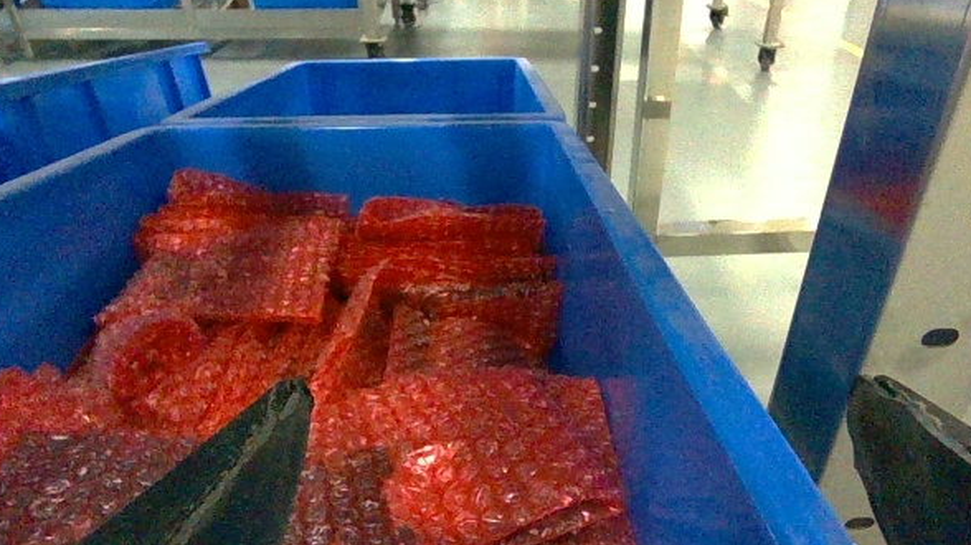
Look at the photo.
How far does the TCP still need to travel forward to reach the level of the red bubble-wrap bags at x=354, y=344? 20.6 centimetres
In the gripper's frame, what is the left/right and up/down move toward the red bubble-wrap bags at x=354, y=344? 9.8 centimetres to the left, then 14.8 centimetres down
